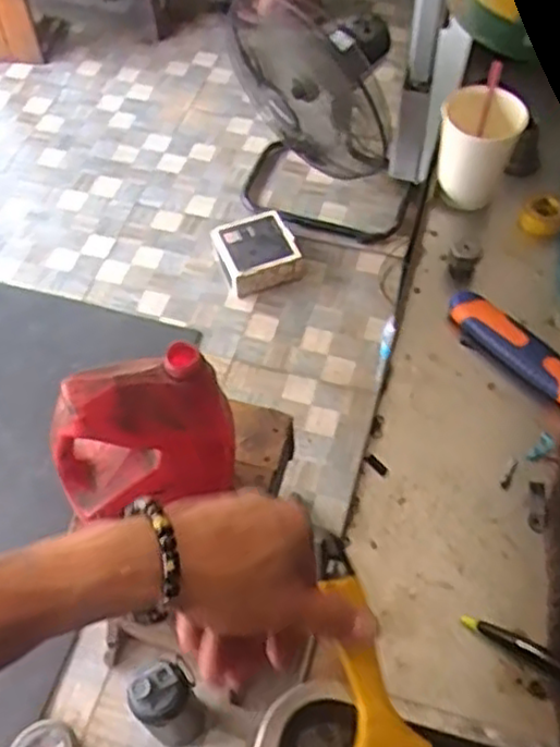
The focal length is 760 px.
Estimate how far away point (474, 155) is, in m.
0.663
